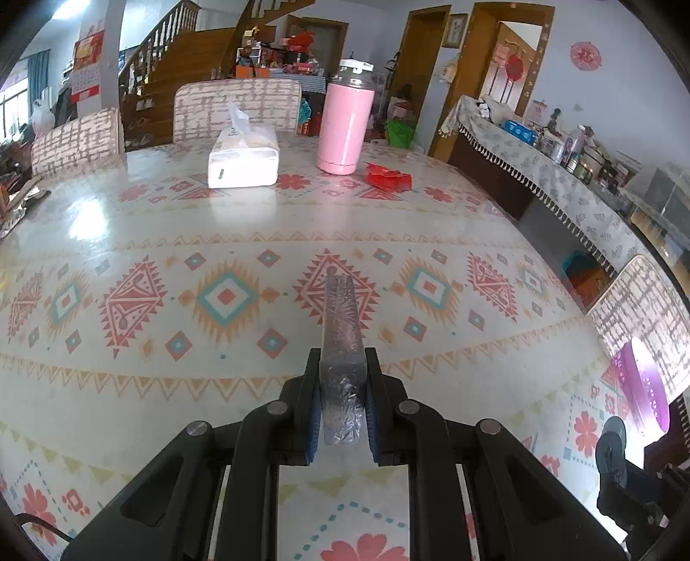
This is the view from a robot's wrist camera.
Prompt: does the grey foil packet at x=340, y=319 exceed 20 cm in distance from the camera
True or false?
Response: false

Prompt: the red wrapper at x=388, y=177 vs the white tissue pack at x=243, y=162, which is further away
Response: The red wrapper sits farther back.

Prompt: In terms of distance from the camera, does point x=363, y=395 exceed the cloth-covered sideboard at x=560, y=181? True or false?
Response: false

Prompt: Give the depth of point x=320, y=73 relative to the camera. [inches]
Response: I'd estimate 85.1 in.

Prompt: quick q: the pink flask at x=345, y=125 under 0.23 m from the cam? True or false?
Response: false

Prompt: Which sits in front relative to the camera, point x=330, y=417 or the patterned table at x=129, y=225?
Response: Point x=330, y=417 is in front.

